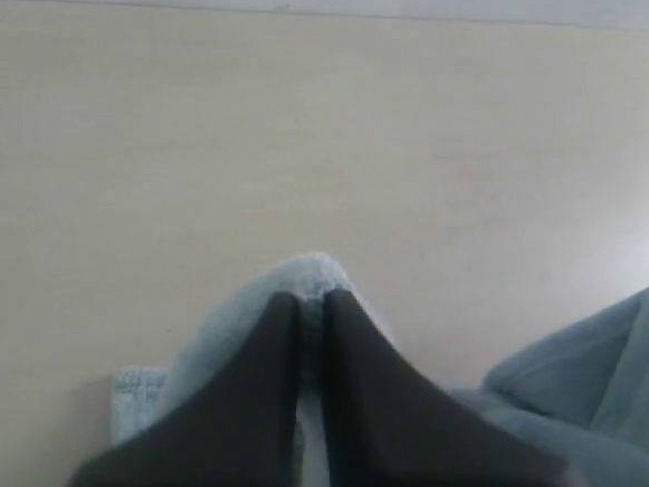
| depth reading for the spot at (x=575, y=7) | 865mm. |
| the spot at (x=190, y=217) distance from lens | 470mm. |
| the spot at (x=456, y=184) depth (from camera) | 615mm. |
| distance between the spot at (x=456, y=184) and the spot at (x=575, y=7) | 467mm. |
